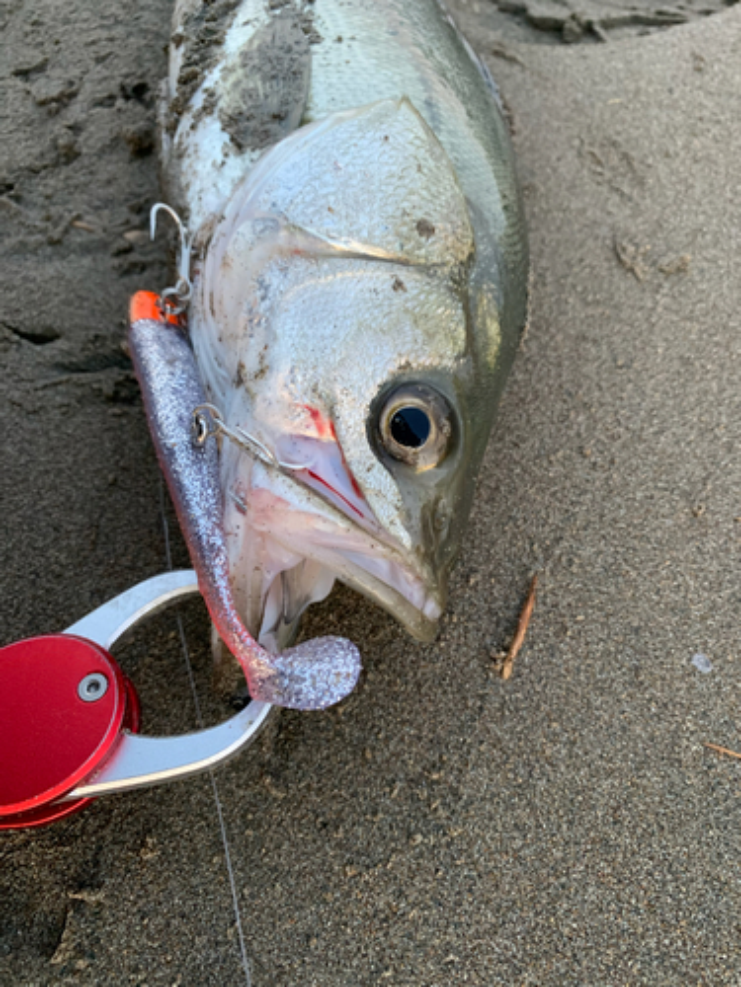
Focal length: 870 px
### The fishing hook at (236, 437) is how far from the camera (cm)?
~21.2 cm

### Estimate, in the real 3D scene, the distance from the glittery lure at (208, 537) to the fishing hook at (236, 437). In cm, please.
~2.6 cm

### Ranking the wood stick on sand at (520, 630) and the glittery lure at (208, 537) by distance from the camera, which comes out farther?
the wood stick on sand

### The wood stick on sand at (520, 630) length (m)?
~0.033 m

